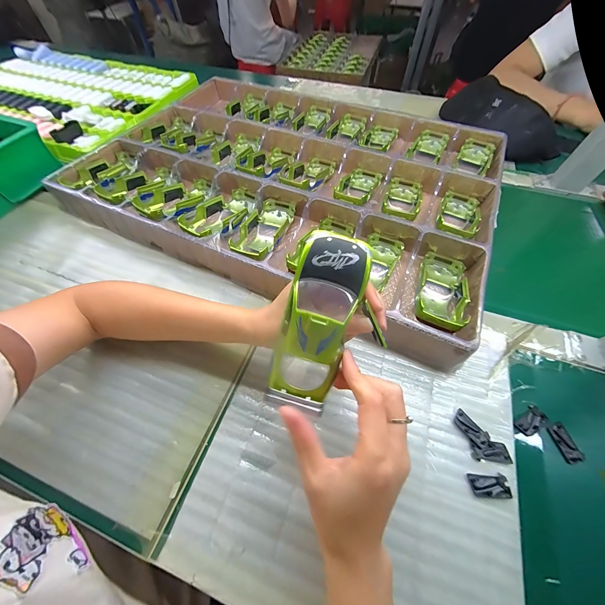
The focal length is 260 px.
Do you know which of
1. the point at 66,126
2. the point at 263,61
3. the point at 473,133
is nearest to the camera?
the point at 473,133

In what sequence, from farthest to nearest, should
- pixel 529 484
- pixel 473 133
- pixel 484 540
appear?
1. pixel 473 133
2. pixel 529 484
3. pixel 484 540

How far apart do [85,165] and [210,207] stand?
10.02 inches

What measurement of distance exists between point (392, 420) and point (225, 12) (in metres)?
2.163

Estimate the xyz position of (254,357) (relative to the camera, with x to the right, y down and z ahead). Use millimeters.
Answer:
(-56, 64, 299)

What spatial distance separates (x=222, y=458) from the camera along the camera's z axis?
241 millimetres

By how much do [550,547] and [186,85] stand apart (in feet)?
3.387

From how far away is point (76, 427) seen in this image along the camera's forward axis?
256 mm

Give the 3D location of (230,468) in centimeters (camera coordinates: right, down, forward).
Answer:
(-6.6, 15.4, 23.6)

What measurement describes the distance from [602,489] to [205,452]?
38.5cm

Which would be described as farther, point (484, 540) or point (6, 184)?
point (6, 184)

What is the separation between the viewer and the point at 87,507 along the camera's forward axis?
0.228 metres

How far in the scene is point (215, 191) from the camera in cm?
42.6

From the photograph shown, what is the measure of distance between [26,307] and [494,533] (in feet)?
1.491

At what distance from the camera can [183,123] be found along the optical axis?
0.553 m

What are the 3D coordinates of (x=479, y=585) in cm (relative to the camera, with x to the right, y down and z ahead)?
(13.7, 21.8, 19.7)

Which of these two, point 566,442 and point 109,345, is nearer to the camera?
point 566,442

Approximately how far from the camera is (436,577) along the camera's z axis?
0.199 metres

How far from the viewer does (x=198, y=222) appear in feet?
1.253

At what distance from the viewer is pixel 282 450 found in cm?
24.7

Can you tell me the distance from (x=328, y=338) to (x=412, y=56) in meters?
2.268

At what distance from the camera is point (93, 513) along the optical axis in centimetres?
22.6

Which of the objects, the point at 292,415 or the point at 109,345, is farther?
the point at 109,345
